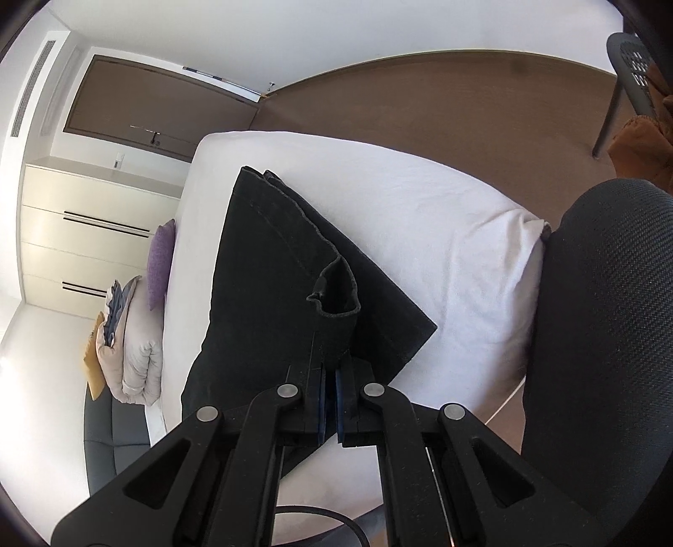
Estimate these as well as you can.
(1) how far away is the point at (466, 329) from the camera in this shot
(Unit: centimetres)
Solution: Maybe 11.3cm.
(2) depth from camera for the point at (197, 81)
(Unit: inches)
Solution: 74.8in from the camera.
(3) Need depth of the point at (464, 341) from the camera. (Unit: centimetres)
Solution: 11.4cm from the camera.
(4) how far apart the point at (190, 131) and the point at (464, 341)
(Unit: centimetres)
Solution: Best guess: 300.3cm.
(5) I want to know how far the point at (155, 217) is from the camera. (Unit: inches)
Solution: About 79.8in from the camera.
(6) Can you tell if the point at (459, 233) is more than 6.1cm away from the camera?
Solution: Yes
